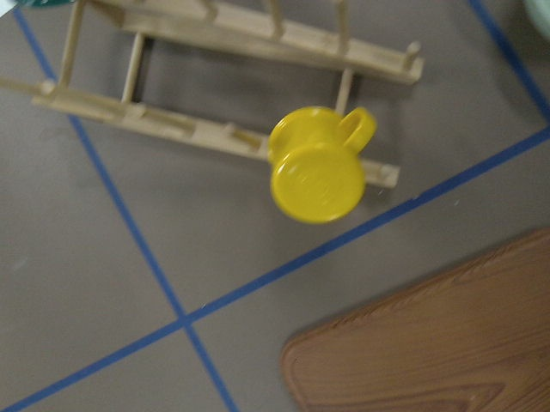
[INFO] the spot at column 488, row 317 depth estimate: 354 millimeters
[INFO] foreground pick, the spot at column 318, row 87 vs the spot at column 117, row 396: The spot at column 318, row 87
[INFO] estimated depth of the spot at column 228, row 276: 398 millimeters
